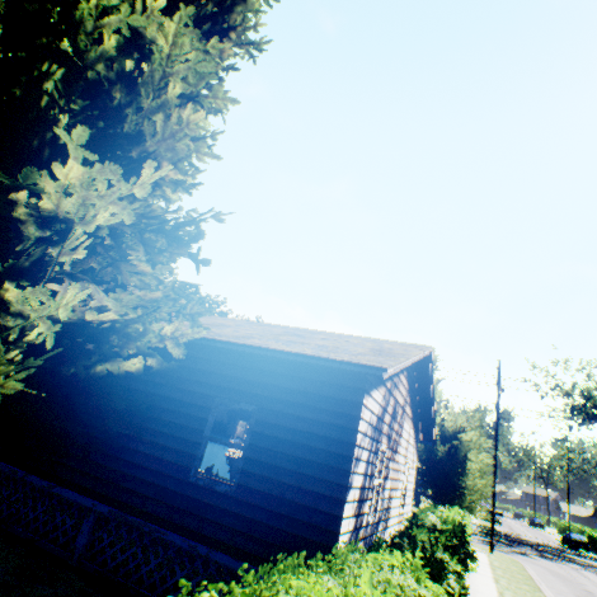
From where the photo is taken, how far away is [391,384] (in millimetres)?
10315

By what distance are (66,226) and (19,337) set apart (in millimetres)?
2283

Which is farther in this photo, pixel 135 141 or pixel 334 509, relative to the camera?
pixel 135 141

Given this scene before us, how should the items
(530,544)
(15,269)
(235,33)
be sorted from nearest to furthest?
(15,269) < (235,33) < (530,544)

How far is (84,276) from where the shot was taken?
26.1 ft

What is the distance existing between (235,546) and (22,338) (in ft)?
16.5

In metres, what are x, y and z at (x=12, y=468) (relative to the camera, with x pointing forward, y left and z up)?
(9.92, 6.49, -3.80)

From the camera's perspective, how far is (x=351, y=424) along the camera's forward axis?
25.4 ft

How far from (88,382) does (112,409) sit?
1721 mm

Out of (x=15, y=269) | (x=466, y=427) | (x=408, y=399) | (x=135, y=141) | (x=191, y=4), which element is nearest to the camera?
(x=15, y=269)

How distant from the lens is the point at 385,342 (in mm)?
12358

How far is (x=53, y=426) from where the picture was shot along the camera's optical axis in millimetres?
9008

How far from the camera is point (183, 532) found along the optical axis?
8.08 meters

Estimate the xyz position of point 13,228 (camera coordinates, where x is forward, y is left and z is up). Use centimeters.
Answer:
(830, 574, 146)

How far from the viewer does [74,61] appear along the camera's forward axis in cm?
758

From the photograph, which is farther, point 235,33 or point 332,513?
point 235,33

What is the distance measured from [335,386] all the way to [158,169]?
6495mm

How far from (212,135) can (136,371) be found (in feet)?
24.8

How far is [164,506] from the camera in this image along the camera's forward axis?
8406mm

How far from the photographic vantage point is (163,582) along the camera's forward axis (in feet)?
29.5

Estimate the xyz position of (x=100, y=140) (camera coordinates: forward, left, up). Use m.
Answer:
(7.85, 3.87, 3.13)

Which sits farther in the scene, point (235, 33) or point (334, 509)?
point (235, 33)

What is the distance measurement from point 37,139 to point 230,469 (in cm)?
1548
